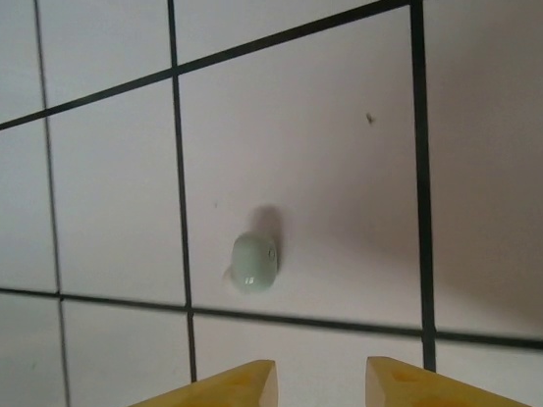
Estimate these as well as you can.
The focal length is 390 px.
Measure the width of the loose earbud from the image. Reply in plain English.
The real width of the loose earbud is roughly 0.017 metres.
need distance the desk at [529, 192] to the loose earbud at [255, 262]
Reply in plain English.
From the desk to the loose earbud it is 0.085 metres.
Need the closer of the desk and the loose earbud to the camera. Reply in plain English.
Comparing how far the desk and the loose earbud are from the camera, the nearer is the desk.
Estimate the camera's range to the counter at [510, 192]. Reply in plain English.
The range from the camera to the counter is 0.104 metres.
